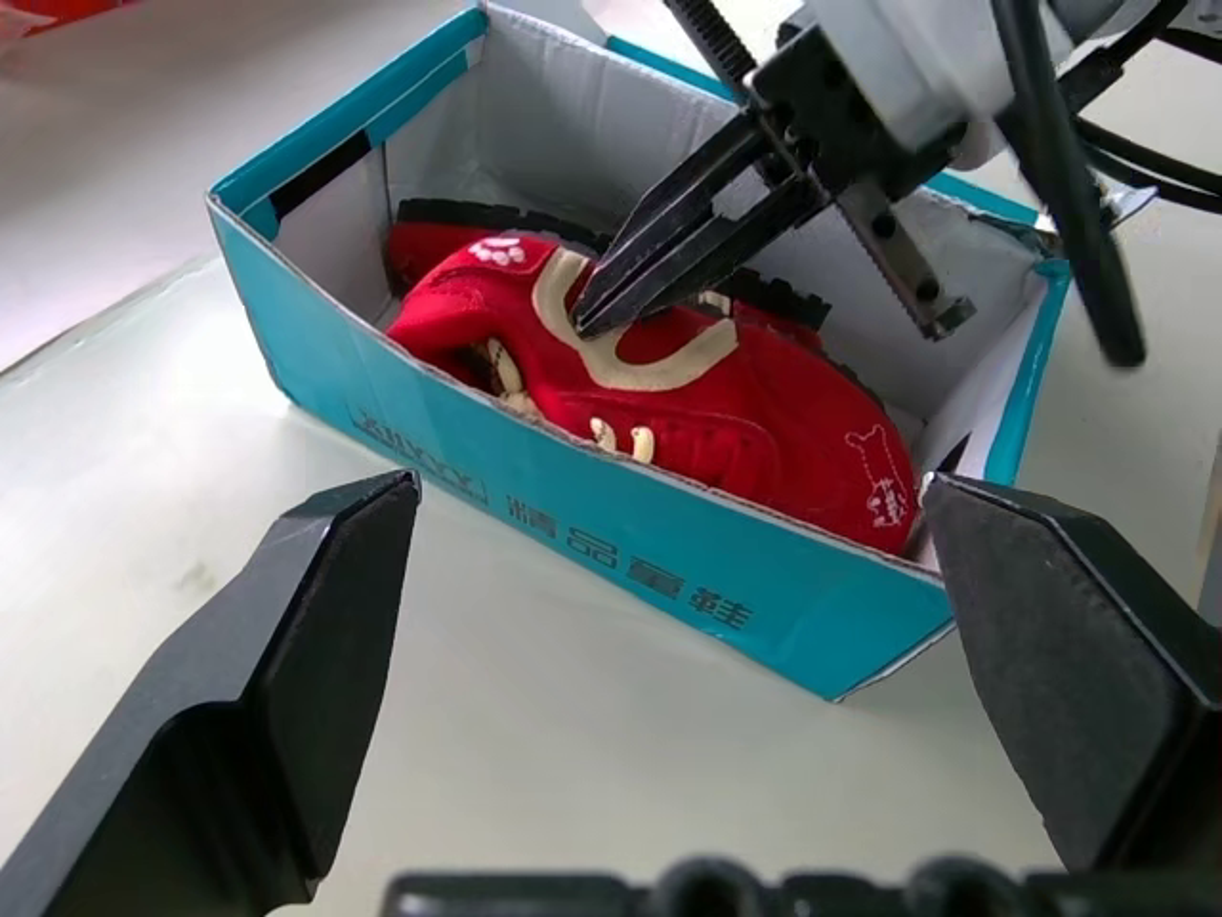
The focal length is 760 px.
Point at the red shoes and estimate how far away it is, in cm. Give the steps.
Location: (764, 411)
Opposite edges: (415, 282), (911, 466)
Size in the image = sqrt((911 - 415)^2 + (466 - 282)^2) = 529 px
Physical size ≈ 15.7 cm
Distance from the camera = focal length * physical size / size in the image = 760 * 15.7 / 529 = 22.6 cm
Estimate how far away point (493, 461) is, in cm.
20.1
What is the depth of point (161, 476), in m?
0.220
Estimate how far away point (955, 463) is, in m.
0.207
